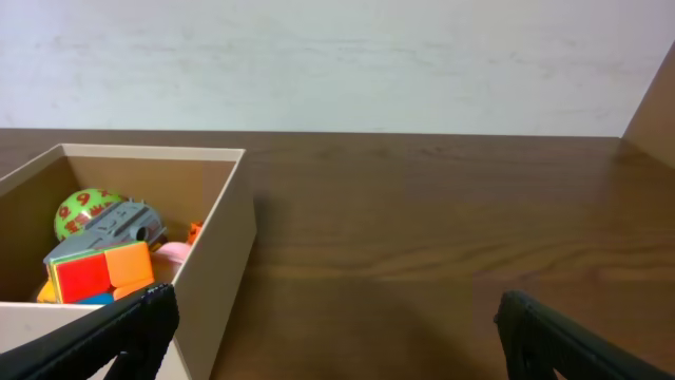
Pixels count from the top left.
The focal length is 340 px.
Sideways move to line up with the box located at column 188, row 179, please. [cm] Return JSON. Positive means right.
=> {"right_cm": -14.9}
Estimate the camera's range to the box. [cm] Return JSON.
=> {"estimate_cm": 34.4}
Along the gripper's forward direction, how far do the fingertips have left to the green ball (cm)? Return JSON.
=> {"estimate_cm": 20.3}
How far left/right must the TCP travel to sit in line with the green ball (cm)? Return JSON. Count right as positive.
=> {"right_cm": -22.7}
